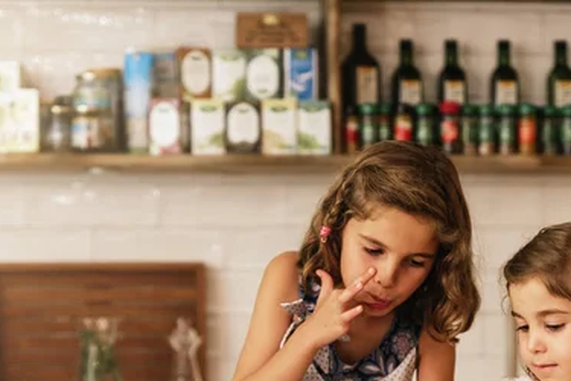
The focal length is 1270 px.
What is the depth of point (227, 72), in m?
3.617
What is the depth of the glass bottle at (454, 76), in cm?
371.7
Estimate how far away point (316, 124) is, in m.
3.559
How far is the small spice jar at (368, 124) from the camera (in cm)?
360.2
